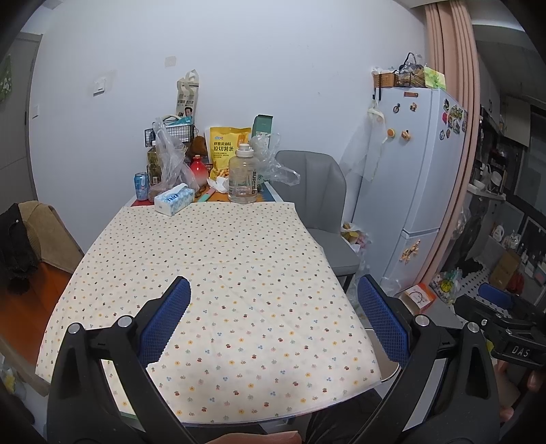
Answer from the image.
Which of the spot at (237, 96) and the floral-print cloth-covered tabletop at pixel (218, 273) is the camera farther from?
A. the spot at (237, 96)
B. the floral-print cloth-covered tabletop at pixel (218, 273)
A
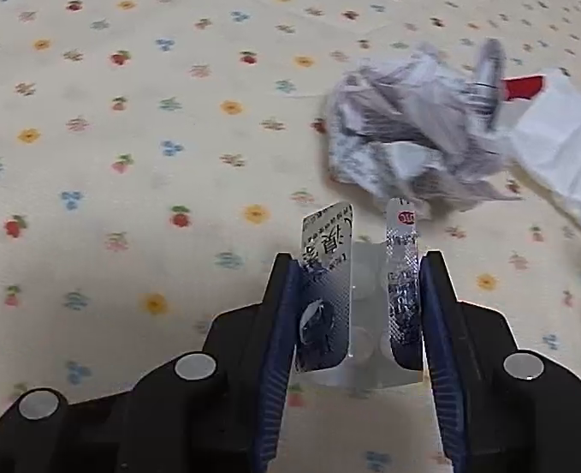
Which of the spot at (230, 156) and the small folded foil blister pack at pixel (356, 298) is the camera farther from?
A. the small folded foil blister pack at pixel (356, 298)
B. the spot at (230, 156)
B
